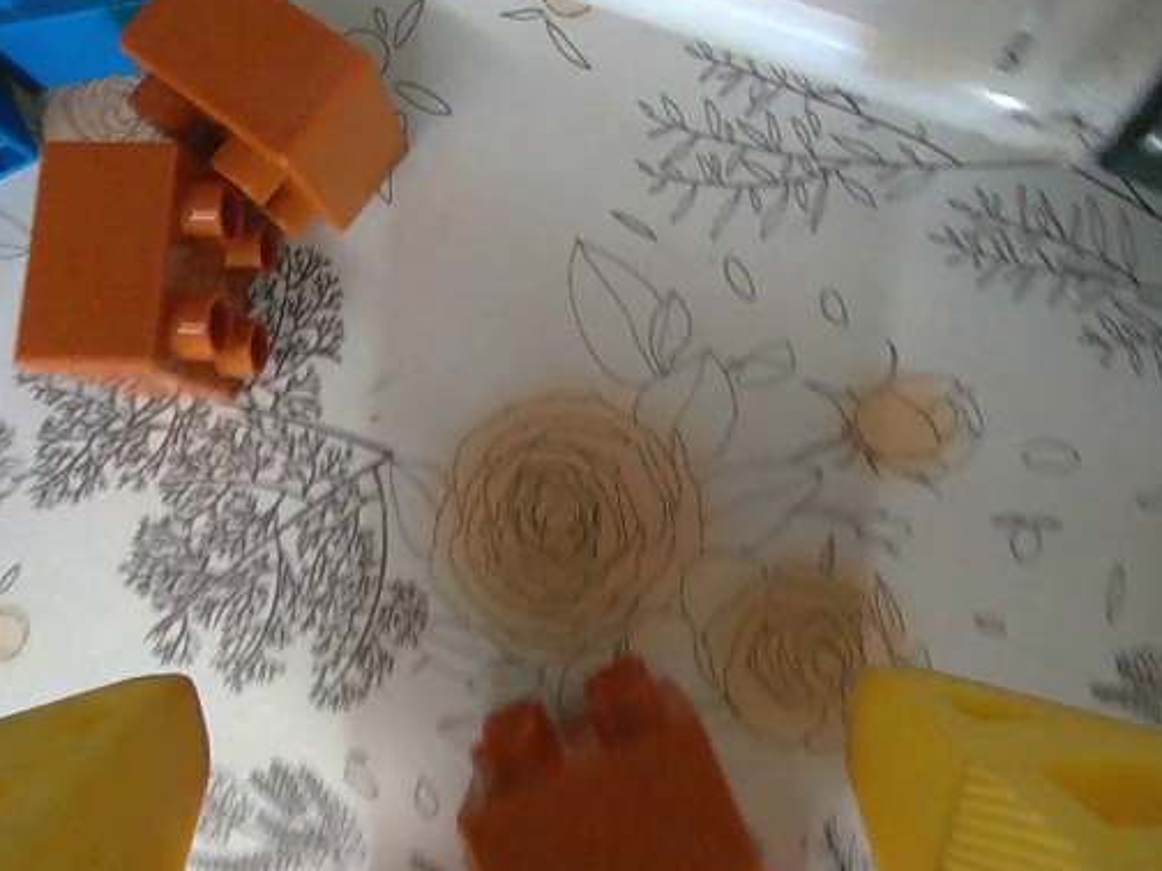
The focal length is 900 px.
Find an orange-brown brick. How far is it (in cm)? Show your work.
Pixel: (607, 812)
Edges: (473, 864), (717, 760)
Size in the image = √((717 − 473)² + (864 − 760)²) = 265 px
Real size ≈ 3.1 cm
Depth = focal length × real size ÷ size in the image = 900 × 3.1 ÷ 265 = 10.5 cm
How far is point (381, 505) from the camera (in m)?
0.142
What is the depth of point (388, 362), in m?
0.146
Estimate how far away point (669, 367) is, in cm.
14.3
